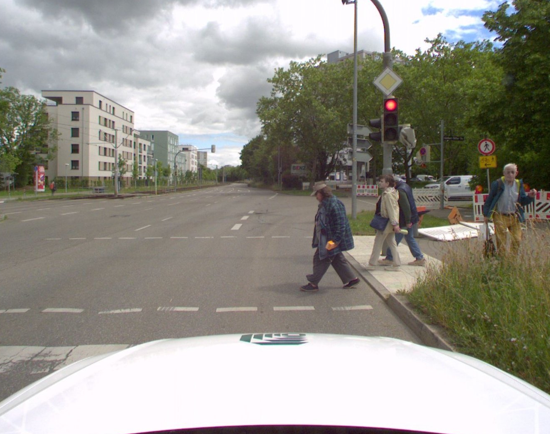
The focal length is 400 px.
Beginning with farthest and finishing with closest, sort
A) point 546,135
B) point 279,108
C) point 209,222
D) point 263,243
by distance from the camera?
point 279,108, point 546,135, point 209,222, point 263,243

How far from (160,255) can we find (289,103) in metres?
36.3

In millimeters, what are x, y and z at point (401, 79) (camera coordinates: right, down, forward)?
(2435, -2644, 7684)

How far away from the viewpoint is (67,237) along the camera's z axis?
1140cm

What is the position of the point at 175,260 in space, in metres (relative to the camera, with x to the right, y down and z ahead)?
(-1.97, 0.83, 7.99)

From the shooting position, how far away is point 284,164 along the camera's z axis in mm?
59884

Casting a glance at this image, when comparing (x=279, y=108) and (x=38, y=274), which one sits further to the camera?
(x=279, y=108)

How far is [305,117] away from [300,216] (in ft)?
87.0

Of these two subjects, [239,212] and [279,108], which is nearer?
[239,212]

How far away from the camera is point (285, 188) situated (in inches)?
2099

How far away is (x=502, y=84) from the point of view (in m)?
15.9

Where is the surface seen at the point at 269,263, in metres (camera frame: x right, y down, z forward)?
(-0.12, 0.85, 7.64)

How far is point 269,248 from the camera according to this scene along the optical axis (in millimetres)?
9292

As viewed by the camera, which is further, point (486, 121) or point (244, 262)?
point (486, 121)

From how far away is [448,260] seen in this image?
4.39 metres

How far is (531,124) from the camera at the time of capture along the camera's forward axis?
1883cm

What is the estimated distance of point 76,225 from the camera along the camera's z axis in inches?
572

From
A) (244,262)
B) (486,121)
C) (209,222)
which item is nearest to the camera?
(244,262)

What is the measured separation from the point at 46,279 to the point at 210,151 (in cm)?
4736

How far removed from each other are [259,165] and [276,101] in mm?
28076

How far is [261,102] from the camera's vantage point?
141 ft

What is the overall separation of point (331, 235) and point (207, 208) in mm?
17179

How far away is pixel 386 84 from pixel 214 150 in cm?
4640
